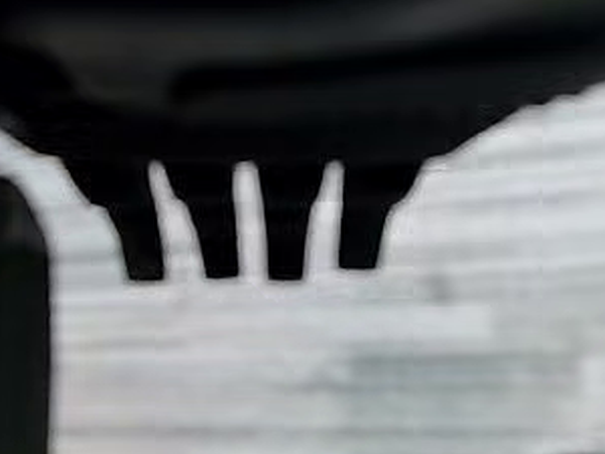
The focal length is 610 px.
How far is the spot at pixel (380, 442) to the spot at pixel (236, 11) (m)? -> About 0.531 m.
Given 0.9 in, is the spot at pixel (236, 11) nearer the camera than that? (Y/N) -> N
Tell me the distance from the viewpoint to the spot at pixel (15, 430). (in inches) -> Its depth is about 3.2 in.
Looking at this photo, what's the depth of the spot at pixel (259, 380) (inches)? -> Its depth is about 23.1 in.
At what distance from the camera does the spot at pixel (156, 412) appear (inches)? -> About 23.6 in from the camera.
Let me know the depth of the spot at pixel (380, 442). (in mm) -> Somewhere near 533 mm.
